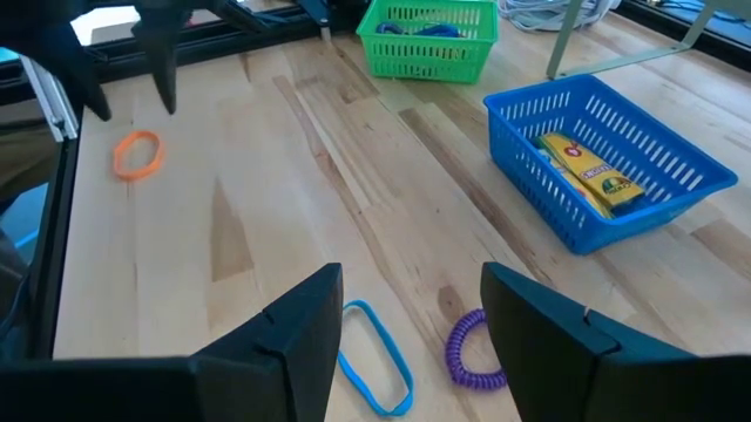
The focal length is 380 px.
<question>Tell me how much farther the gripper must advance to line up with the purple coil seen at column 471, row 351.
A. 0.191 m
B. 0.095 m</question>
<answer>B</answer>
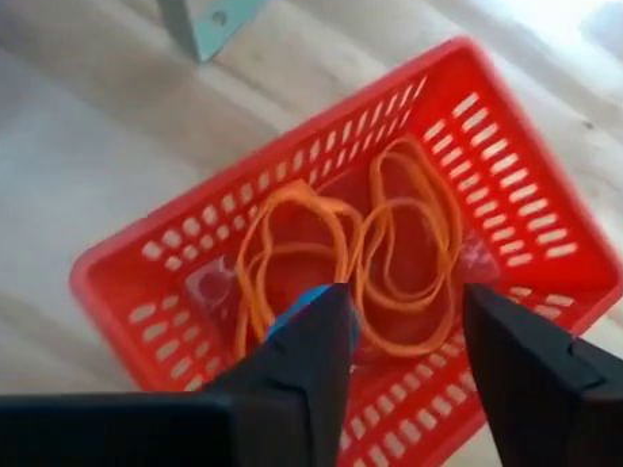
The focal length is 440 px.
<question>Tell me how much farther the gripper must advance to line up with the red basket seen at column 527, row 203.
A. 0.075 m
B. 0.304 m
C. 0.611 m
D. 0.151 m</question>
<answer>A</answer>
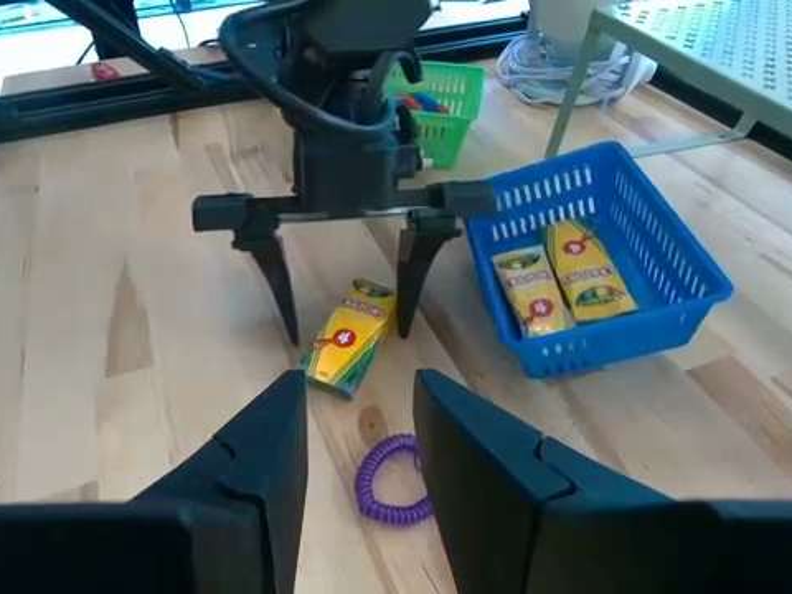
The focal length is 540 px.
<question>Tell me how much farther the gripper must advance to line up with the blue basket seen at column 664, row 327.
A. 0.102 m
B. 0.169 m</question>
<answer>B</answer>
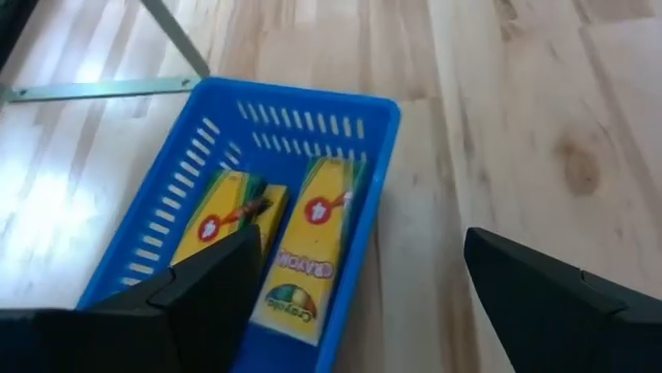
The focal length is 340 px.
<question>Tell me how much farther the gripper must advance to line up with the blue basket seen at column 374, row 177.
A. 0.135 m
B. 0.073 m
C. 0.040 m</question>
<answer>C</answer>
